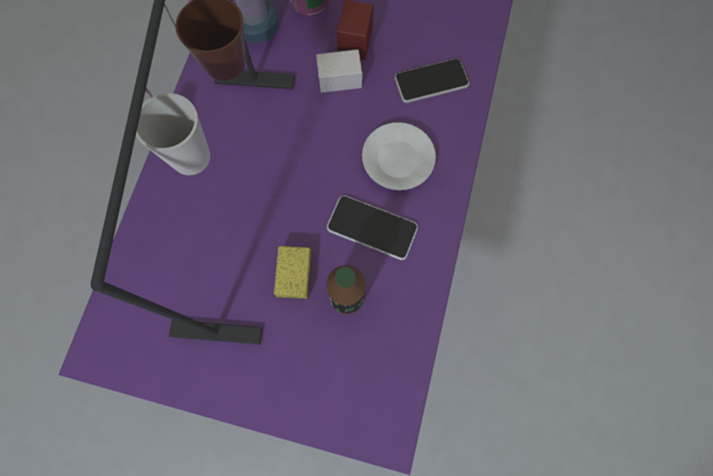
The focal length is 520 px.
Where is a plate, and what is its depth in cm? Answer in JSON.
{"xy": [399, 156], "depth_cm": 101.2}
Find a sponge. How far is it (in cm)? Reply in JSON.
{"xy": [292, 272], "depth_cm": 91.6}
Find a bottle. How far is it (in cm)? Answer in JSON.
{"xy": [346, 288], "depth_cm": 78.3}
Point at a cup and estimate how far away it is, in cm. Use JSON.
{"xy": [214, 33], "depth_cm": 69.4}
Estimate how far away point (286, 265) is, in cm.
91.9
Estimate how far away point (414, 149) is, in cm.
101.6
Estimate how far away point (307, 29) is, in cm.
109.7
